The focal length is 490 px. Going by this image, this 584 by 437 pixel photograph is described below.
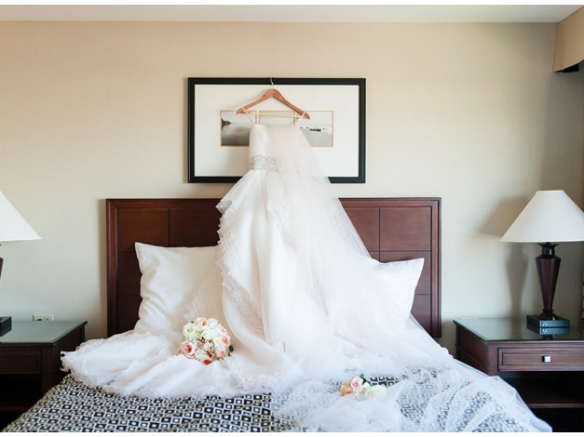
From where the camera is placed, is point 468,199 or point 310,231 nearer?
point 310,231

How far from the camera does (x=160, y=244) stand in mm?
2993

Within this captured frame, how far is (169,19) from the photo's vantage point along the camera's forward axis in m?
2.98

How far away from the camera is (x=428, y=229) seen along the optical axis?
3.04 meters

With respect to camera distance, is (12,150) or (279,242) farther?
(12,150)

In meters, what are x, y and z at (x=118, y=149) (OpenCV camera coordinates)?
(-1.07, -0.43, 3.00)

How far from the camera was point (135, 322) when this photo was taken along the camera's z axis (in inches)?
117

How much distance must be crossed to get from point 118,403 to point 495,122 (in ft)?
8.63

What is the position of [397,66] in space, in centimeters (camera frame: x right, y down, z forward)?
(65, -94, 304)

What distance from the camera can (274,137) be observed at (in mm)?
2843

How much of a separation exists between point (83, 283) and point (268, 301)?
1341mm

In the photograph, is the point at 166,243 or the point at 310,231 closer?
the point at 310,231

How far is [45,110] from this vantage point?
299 cm

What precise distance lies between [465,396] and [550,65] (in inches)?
87.8

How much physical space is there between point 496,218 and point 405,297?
2.76 ft

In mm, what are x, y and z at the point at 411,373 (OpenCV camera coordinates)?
(526, 685, 2170)

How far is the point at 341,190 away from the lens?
3.05 metres

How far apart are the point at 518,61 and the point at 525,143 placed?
51cm

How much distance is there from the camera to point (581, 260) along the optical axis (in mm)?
3107

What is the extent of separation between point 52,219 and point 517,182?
2906 mm

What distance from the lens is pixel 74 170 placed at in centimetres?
300
